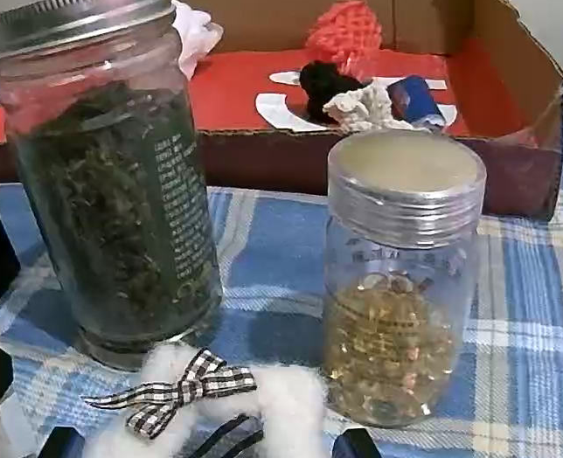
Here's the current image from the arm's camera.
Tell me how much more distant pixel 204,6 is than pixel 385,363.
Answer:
32.0 centimeters
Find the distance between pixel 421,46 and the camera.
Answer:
44.9 centimeters
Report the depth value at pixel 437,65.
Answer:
42.8 centimeters
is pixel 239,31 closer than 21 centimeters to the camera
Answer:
Nope
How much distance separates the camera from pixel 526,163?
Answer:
22.2 centimeters
